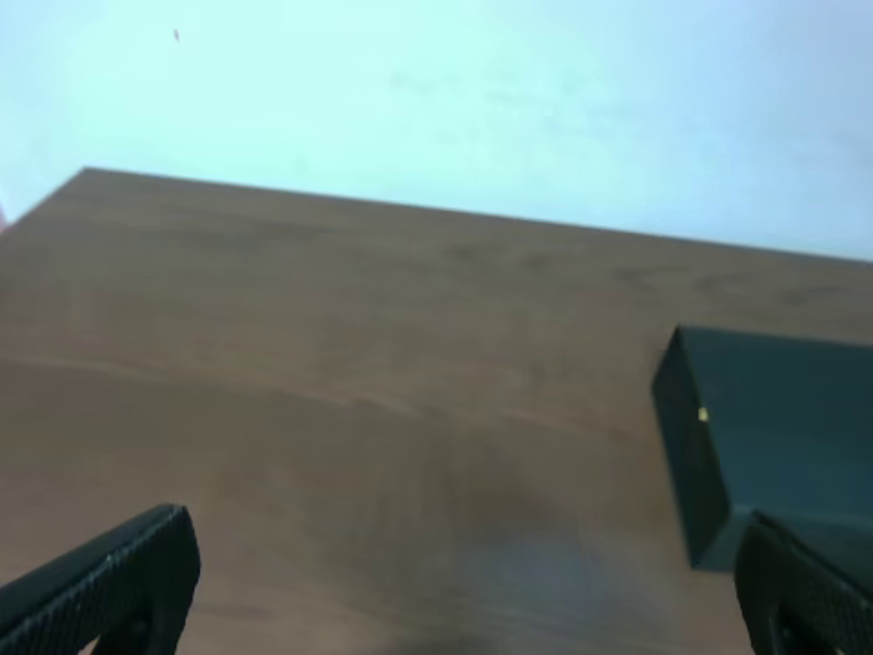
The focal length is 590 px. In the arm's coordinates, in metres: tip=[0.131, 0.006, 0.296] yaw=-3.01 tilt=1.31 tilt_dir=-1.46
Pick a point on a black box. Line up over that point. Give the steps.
Black box: at (815, 439)
Where the gripper would land: below the picture
Offset right in the picture ≈ 0.272 m
Offset up in the picture ≈ 0.216 m
Picture right, in the arm's axes = (cos(yaw), sin(yaw)) = (cos(-3.01), sin(-3.01)) = (-0.991, -0.131)
Picture up, in the arm's axes = (-sin(yaw), cos(yaw)) = (0.131, -0.991)
Move = offset right × picture right + offset up × picture up = 0.272 × (-0.991, -0.131) + 0.216 × (0.131, -0.991) = (-0.241, -0.250) m
New position = tip + move = (0.131, 0.006) + (-0.241, -0.250) = (-0.110, -0.244) m
Length of the move = √((-0.241)² + (-0.250)²) = 0.347 m
Lined up before moving (within 0.02 m)? 0.347 ≥ 0.02, so no
